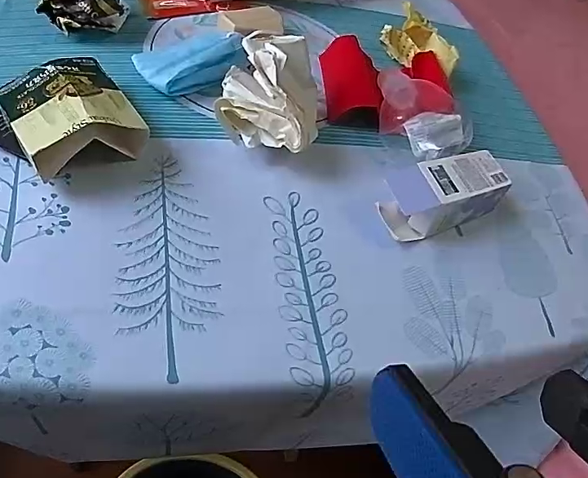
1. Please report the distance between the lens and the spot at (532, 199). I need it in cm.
Roughly 41.1 centimetres from the viewpoint.
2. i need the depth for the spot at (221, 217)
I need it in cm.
Depth: 32.0 centimetres.
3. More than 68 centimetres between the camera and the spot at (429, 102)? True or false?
False
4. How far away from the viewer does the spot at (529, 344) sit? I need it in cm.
32.2 centimetres from the camera.
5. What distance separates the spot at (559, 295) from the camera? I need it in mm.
I'd estimate 355 millimetres.
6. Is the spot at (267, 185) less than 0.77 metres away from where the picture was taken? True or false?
True
